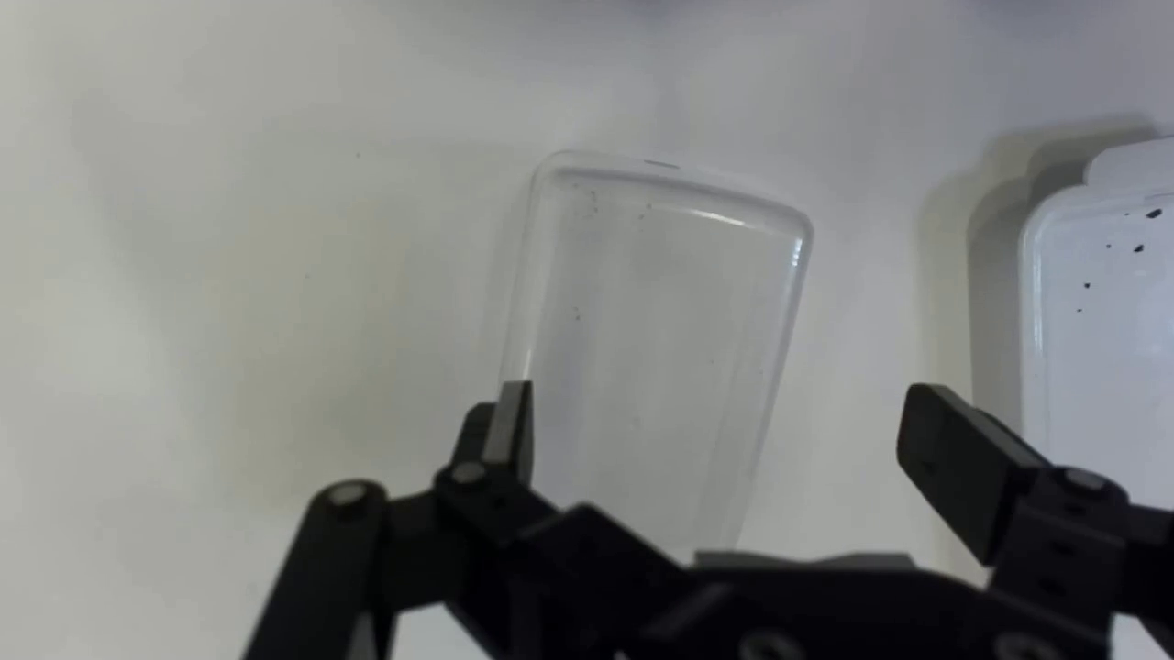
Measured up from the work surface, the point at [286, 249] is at 0 inches.
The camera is 10 inches above the work surface.
